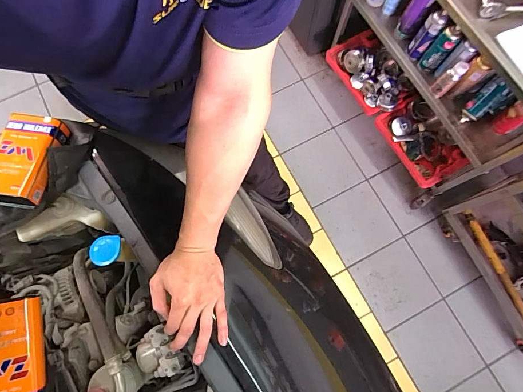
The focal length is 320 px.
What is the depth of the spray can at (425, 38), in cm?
109.1
